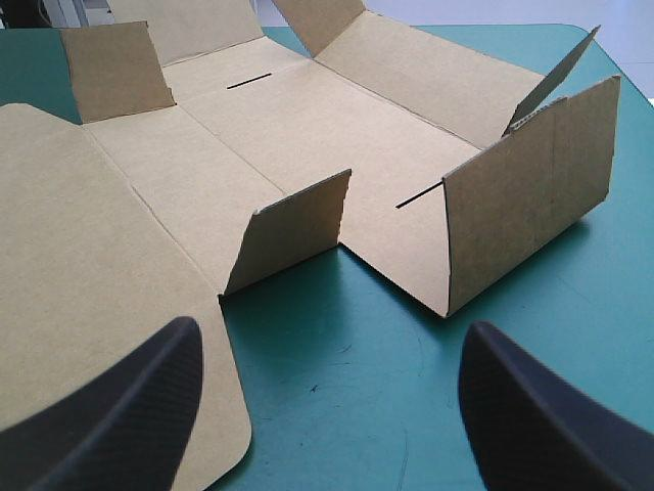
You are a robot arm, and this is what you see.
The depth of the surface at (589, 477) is 0.067 m.
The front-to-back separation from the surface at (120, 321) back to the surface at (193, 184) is 0.111 m.
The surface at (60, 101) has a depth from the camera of 0.551 m.
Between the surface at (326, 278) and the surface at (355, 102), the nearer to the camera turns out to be the surface at (326, 278).
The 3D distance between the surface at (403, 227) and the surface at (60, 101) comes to 0.405 m.
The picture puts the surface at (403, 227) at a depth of 0.389 m.
